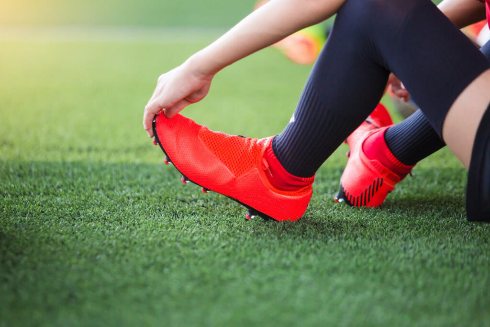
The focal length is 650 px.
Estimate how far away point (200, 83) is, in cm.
86.4
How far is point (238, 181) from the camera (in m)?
0.921
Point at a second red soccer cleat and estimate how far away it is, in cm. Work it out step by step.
Location: (367, 169)
Edge pixels: (361, 205), (380, 103)
Span in pixels = √((380 - 361)² + (205 - 103)²) = 104 px
Physical span ≈ 16.5 cm
Depth = focal length × physical span / span in pixels = 650 × 16.5 / 104 = 103.1 cm
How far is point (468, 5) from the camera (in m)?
0.991
